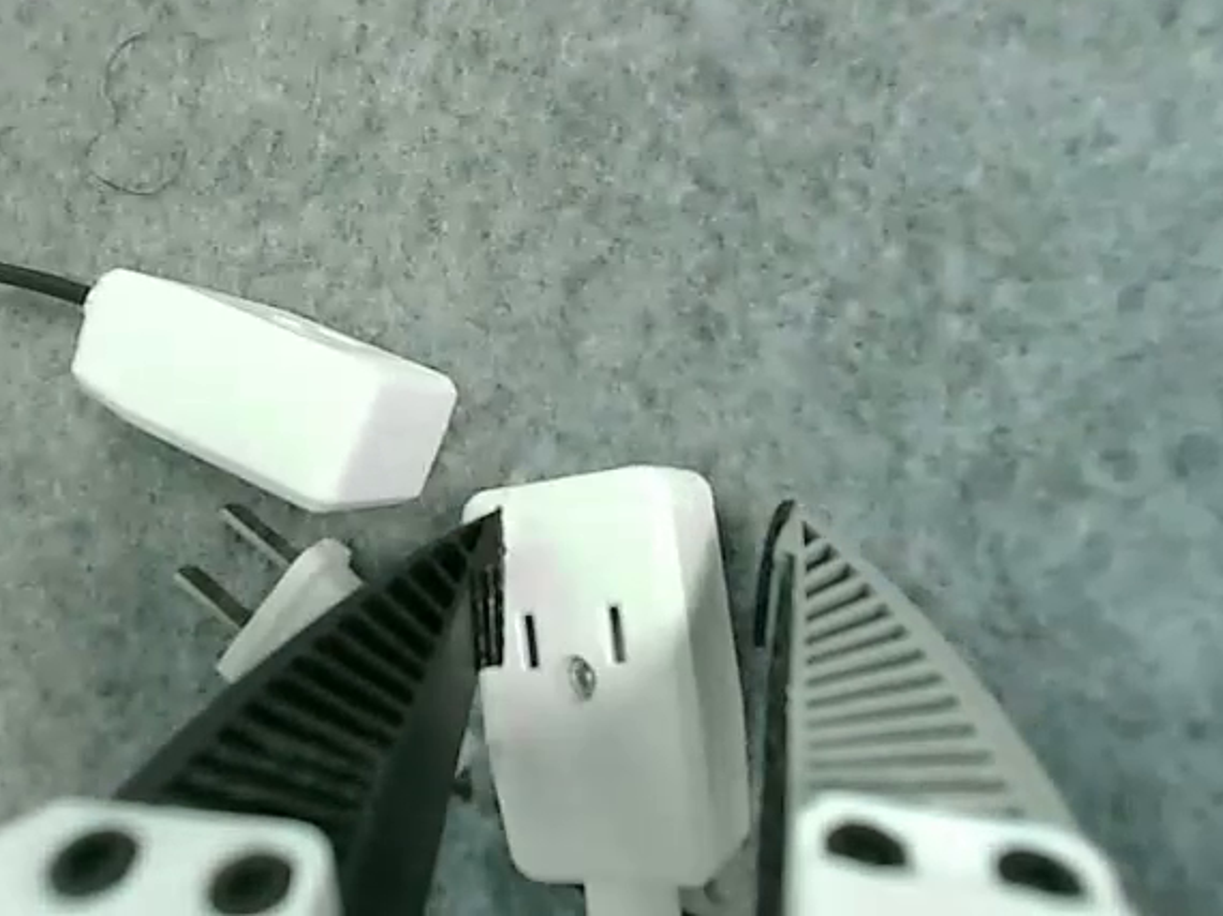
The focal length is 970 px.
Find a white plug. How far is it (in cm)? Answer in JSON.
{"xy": [318, 417], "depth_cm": 12.7}
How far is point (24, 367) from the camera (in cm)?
17.6
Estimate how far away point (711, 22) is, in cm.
14.0
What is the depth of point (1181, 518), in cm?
11.3
